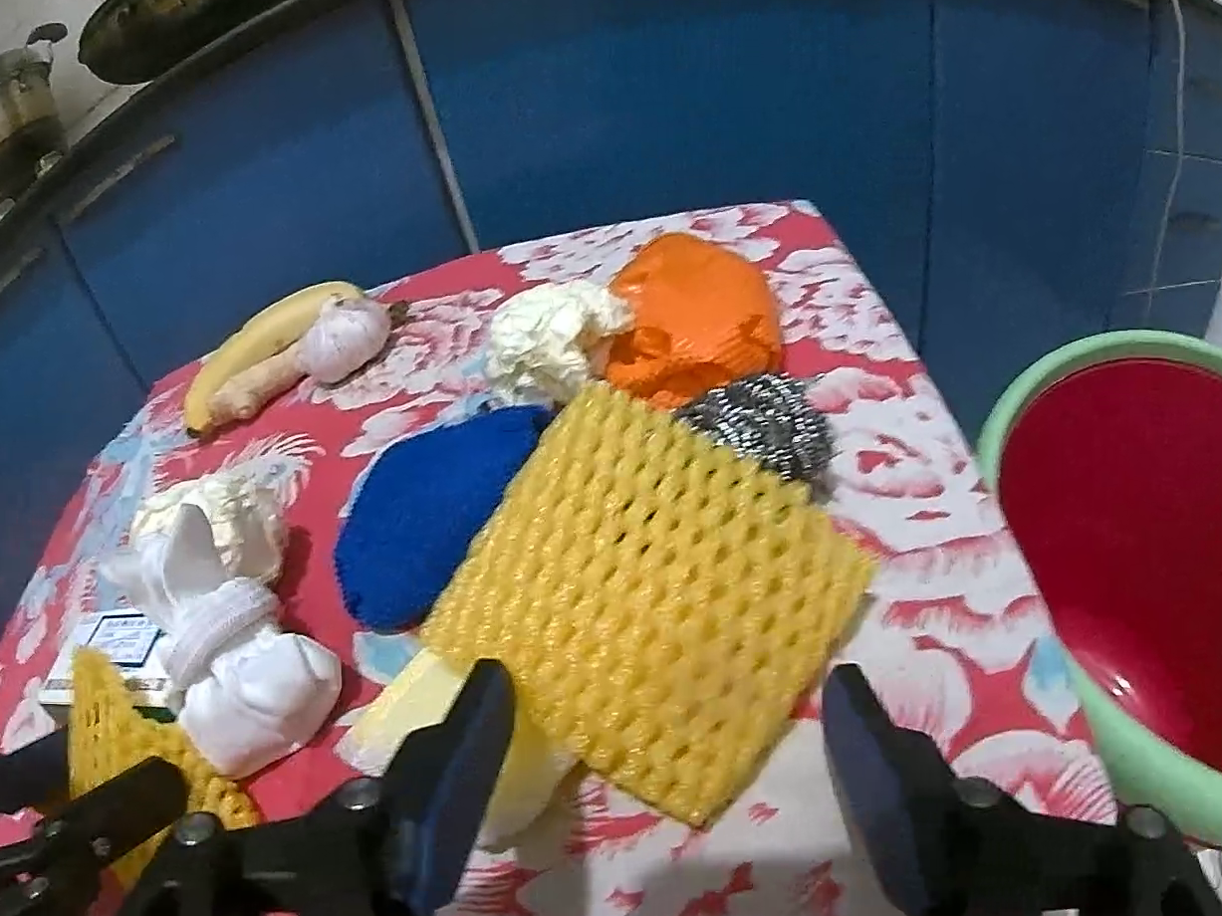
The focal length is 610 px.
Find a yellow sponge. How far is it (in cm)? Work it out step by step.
Position in the image: (659, 594)
Opposite edges: (503, 502), (801, 692)
Span in the image = √((801 - 503)² + (692 - 502)²) = 353 px
Actual span ≈ 8.3 cm
Distance from the camera = focal length × actual span / span in the image = 610 × 8.3 / 353 = 14.3 cm
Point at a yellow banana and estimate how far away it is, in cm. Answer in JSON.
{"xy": [277, 325], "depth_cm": 32.0}
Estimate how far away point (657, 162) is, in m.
0.47
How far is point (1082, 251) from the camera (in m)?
0.63
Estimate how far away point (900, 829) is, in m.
0.07
